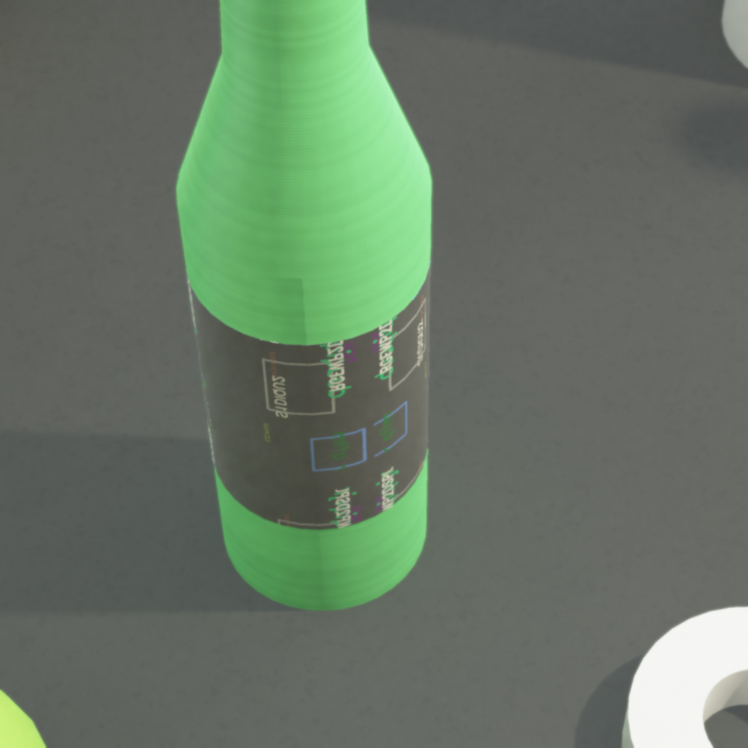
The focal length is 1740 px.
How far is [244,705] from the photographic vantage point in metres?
0.476

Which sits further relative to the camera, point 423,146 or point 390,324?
point 423,146

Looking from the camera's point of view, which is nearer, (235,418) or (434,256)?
(235,418)

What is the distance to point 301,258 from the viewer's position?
38.8 cm

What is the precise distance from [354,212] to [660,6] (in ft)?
1.065

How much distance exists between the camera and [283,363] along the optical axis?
413 mm

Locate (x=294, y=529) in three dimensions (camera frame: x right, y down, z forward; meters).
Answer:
(-0.021, 0.042, 0.466)

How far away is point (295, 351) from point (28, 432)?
0.159 m

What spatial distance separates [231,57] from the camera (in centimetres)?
36.9

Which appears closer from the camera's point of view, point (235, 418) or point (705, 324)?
point (235, 418)

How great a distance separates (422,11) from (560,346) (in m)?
0.177

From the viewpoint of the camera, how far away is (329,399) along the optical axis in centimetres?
42.4

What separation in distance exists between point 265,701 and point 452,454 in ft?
0.330

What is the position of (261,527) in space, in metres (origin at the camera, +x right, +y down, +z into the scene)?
(-0.031, 0.042, 0.472)

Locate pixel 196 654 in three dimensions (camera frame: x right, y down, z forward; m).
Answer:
(-0.050, 0.079, 0.487)

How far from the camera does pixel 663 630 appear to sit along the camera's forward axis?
1.606 feet

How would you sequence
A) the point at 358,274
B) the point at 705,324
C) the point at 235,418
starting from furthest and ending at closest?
1. the point at 705,324
2. the point at 235,418
3. the point at 358,274

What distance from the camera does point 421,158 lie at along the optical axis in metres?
0.405

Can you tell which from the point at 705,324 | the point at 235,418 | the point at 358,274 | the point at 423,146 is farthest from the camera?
the point at 423,146

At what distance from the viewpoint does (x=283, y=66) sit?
1.189ft

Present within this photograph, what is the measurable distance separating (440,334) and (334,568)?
111mm

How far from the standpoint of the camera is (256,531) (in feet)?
1.558
